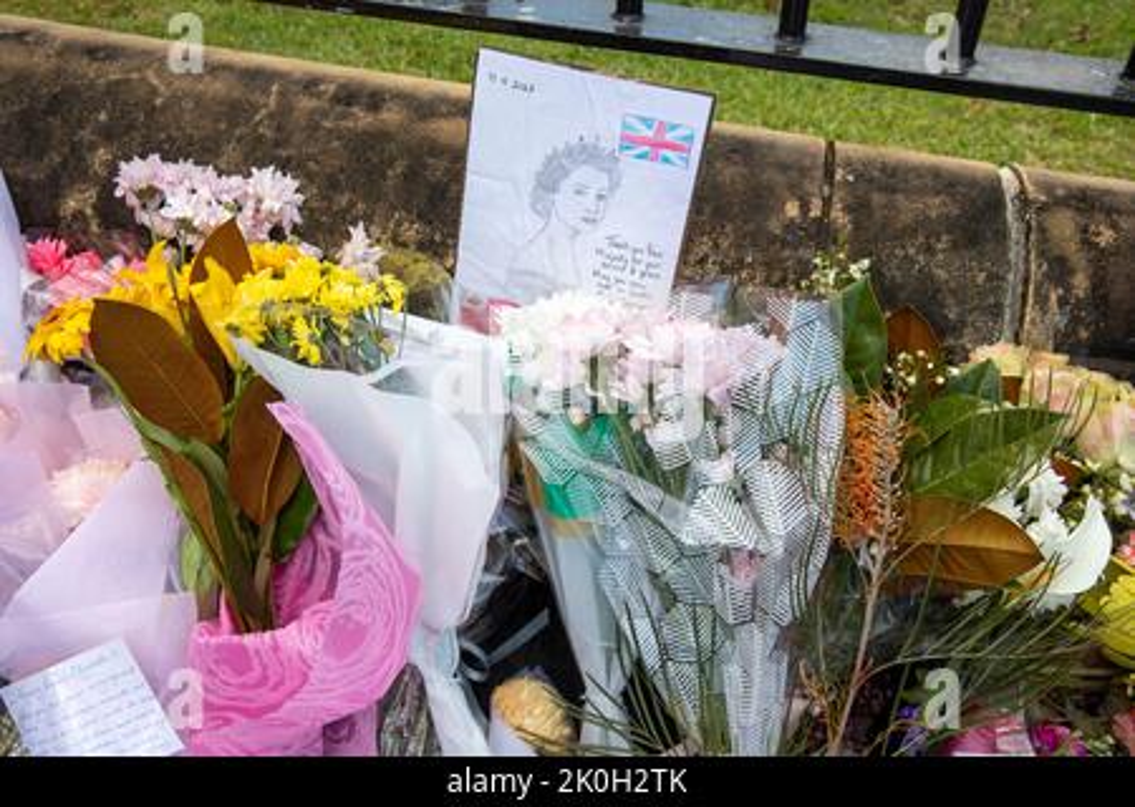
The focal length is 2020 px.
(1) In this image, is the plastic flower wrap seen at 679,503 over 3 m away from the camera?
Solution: no
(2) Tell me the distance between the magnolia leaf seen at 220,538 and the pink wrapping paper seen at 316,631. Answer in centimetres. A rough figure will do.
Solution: 12 cm
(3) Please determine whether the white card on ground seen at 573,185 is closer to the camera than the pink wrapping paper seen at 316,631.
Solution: no
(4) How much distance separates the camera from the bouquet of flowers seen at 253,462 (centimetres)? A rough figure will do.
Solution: 160 cm
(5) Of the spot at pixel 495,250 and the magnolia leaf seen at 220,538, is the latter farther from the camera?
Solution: no
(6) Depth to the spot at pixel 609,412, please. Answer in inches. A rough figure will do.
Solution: 62 in
